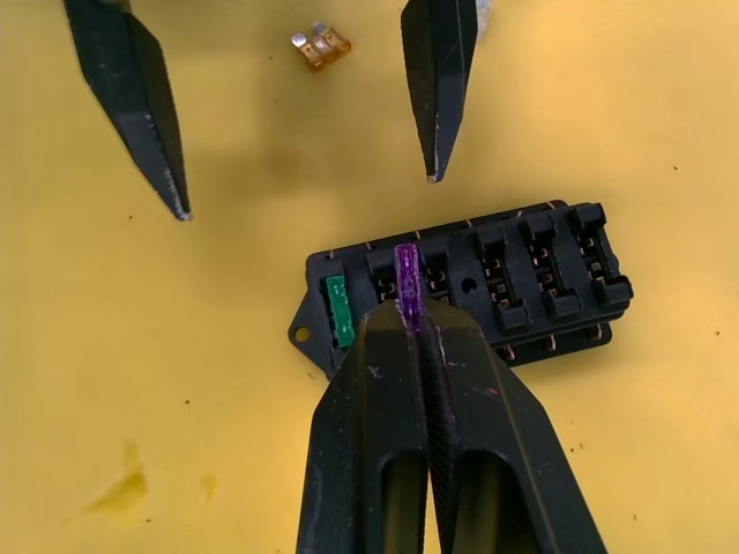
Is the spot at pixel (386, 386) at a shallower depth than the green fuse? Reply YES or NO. YES.
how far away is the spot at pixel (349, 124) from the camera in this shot 169 millimetres.
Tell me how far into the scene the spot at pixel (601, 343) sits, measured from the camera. 141 millimetres.
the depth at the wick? I don't see a wick.
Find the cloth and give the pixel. I can't spot any cloth.
